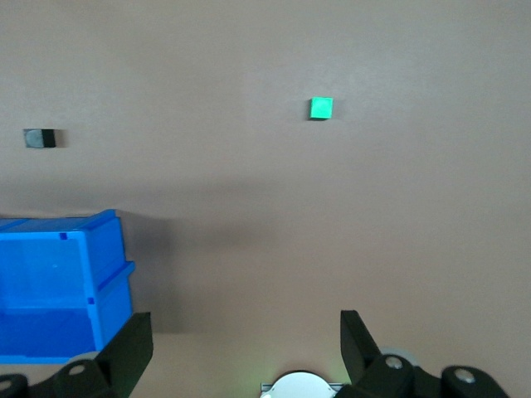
- the green cube seen at (321, 105) width (real): 4 cm
